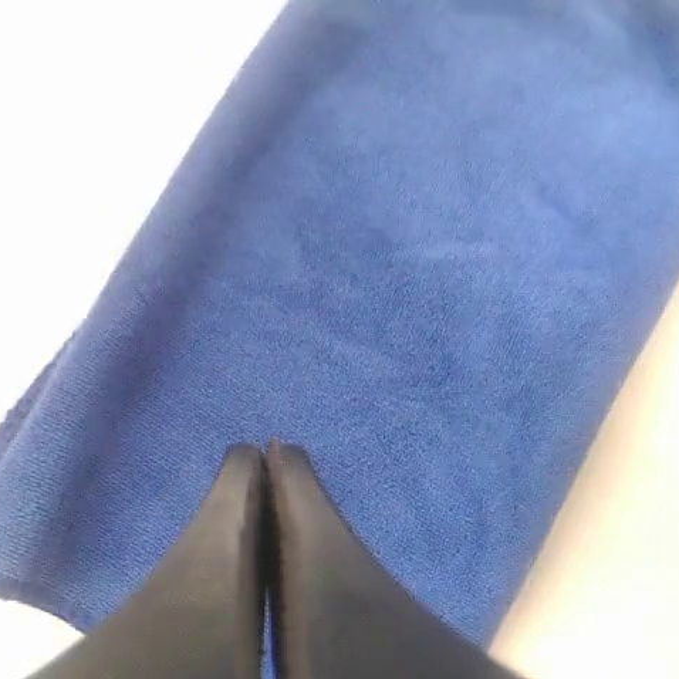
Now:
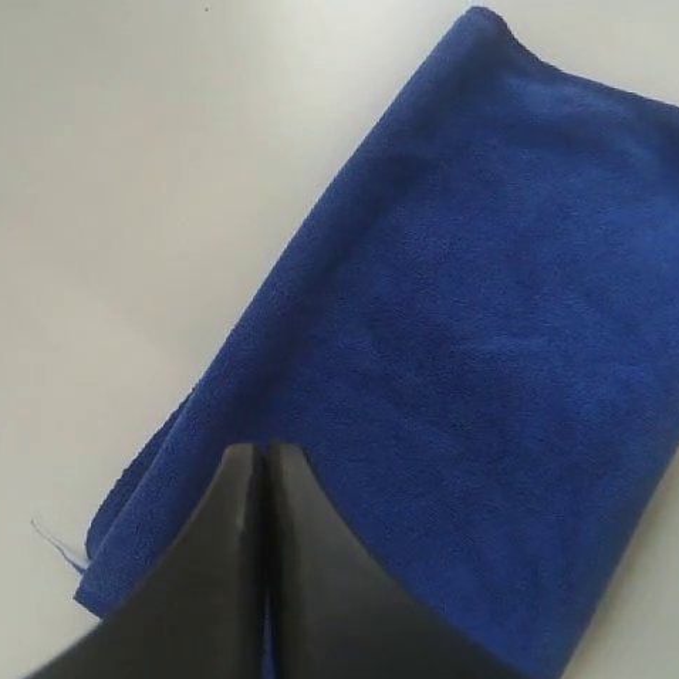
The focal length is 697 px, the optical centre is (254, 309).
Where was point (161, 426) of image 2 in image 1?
[50, 357]
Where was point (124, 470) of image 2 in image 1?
[9, 411]
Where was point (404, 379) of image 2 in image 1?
[336, 294]
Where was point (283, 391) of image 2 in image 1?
[195, 311]
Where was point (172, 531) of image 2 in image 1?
[64, 483]
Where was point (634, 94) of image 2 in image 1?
out of view
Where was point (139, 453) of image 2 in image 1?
[25, 389]
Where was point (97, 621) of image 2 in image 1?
out of view
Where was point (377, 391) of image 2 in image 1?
[305, 308]
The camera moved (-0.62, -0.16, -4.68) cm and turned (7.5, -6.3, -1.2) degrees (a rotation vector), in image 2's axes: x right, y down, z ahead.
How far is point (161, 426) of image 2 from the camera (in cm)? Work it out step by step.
Match in image 1: (50, 357)
Lens distortion: small
With the camera's turn undone = (50, 357) rotated by (-7.5, 6.3, 1.2) degrees = (126, 444)
Shift in x = 126 - 161 = -35 px
Pixels from centre = 126 - 254 = -128 px
Depth = (focal length * move right - pixels from centre * move ahead) / shift = (697 * (-0.62) - (-128) * (-4.68)) / (-35) = (-432.14 - 599.04) / (-35) = -1031.18 / (-35) = 29.5 cm
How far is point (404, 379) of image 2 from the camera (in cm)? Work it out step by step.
Match in image 1: (336, 294)
Lens distortion: small
With the camera's turn undone = (336, 294) rotated by (-7.5, 6.3, 1.2) degrees = (415, 389)
Shift in x = 415 - 404 = 11 px
Pixels from centre = 415 - 254 = 161 px
Depth = (focal length * move right - pixels from centre * move ahead) / shift = (697 * (-0.62) - 161 * (-4.68)) / 11 = (-432.14 - (-753.48)) / 11 = 321.34 / 11 = 29.2 cm
